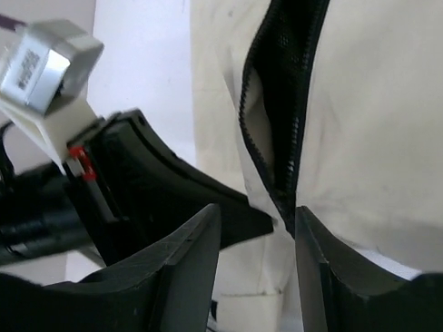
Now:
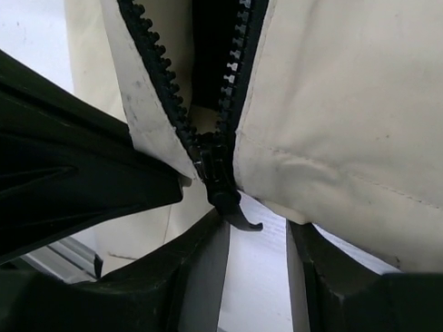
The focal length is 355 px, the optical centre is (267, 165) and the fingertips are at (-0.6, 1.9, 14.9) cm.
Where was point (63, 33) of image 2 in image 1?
[194, 152]
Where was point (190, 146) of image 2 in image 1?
[275, 201]
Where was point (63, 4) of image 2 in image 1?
[194, 135]
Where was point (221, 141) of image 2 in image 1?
[289, 198]
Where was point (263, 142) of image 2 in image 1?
[308, 196]
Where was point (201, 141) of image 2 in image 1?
[280, 199]
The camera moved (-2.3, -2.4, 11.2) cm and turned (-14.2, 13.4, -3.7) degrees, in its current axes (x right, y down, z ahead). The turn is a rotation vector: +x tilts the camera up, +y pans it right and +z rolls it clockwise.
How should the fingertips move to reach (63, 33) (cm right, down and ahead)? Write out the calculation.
Match in image 1: (194, 152)
Lens distortion: small
Corrected for the turn = (194, 152) rotated by (14.2, -13.4, 3.7) degrees = (100, 48)
Shift in x = 100 - 63 = 37 px
Pixels from centre = 100 - 267 = -167 px
Depth = (focal length * move right - pixels from centre * move ahead) / shift = (355 * (-2.3) - (-167) * 11.2) / 37 = (-816.5 - (-1870.4)) / 37 = 1053.9 / 37 = 28.5 cm
Right of the camera = (x - centre x) * depth / focal length = (63 - 267) * 28.5 / 355 = -16.4 cm
Down from the camera = (y - centre y) * depth / focal length = (33 - 165) * 28.5 / 355 = -10.6 cm
From the fingertips = (right, down, depth) - fingertips = (-16.4, -10.6, 28.5) - (-0.6, 1.9, 14.9) = (-15.8, -12.5, 13.6) cm
If I closed now, would that point be between the fingertips? no
